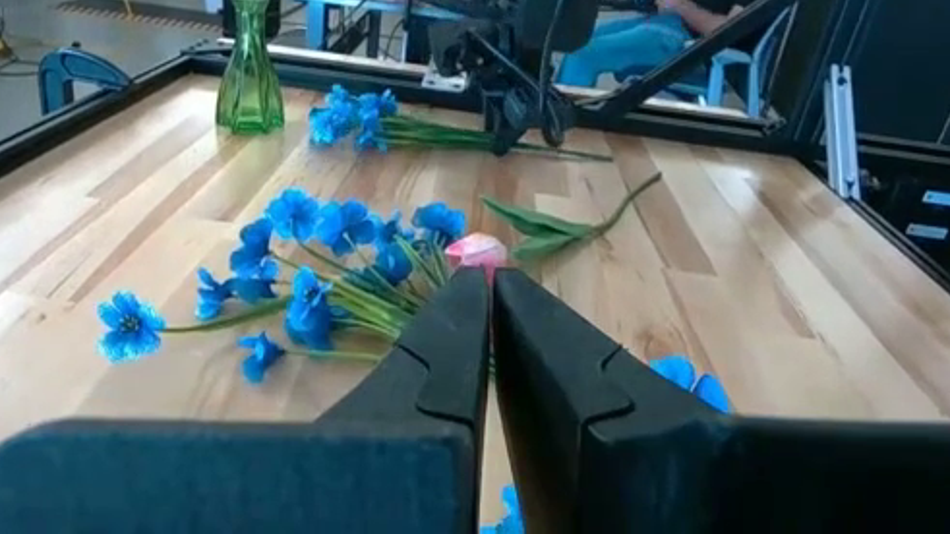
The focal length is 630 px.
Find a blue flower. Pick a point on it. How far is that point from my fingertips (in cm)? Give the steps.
Where the fingertips would meet: at (496, 301), depth ~ 11.0 cm
Blue flower: at (130, 318), depth ~ 29.2 cm
Ahead = object depth - fingertip depth = 29.2 - 11.0 = 18.2 cm
Right of the fingertips ~ -15.4 cm
Down from the fingertips ~ 4.0 cm
Straight-line distance = sqrt(ahead**2 + right**2 + down**2) = sqrt(18.2**2 + (-15.4)**2 + 4.0**2) = 24.2 cm
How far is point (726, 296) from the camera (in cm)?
43.5
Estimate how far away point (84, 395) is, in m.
0.294
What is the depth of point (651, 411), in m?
0.061
